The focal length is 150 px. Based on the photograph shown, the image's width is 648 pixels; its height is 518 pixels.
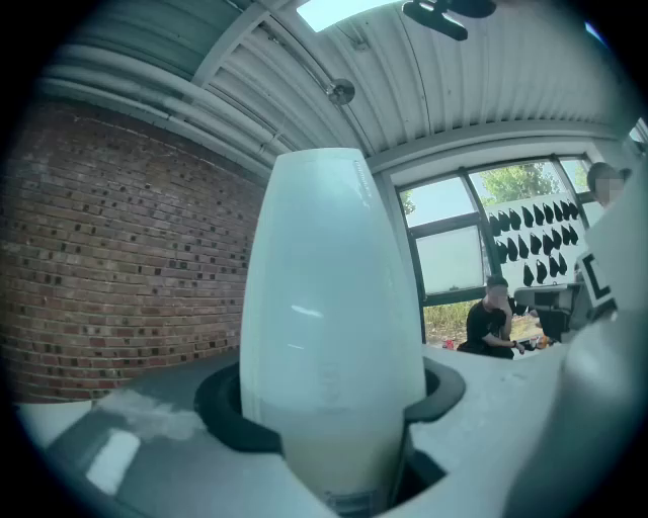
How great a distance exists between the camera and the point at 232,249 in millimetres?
1060

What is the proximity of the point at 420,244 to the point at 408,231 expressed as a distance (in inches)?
8.76

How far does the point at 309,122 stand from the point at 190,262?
62.57 inches

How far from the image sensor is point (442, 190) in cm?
151.2

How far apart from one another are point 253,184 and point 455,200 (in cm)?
223.0

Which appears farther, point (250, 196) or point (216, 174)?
point (250, 196)

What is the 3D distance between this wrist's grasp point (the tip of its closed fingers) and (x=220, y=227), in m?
1.243

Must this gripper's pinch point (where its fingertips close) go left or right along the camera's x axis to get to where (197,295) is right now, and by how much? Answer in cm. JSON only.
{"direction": "left", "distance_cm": 83.5}

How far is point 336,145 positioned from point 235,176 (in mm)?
1138

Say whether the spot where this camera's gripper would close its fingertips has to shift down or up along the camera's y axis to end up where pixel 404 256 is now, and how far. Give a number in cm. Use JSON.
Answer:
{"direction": "up", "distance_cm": 9.2}

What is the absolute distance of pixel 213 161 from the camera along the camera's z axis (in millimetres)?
972

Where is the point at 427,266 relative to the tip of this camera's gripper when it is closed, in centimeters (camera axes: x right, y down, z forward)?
(115.4, 1.9, 146.6)

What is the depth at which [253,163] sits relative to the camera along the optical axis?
1201 millimetres

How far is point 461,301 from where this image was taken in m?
1.282

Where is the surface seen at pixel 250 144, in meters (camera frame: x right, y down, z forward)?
(-0.632, -0.963, 1.001)

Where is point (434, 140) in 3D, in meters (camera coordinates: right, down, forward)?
(1.167, -1.308, 1.187)

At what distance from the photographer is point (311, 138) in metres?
1.358

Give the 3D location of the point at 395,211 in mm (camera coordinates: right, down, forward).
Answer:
(733, -522, 1518)

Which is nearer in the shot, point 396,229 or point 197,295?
point 197,295

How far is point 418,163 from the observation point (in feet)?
4.571

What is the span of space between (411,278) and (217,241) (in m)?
1.688

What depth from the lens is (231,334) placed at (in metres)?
0.913

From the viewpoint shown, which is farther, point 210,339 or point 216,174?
point 216,174

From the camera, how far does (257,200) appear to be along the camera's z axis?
1.331 m

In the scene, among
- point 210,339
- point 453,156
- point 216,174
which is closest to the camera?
point 210,339

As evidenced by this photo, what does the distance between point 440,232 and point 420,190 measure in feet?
1.985

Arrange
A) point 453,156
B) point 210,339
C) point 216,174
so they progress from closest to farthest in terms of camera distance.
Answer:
point 210,339 < point 216,174 < point 453,156
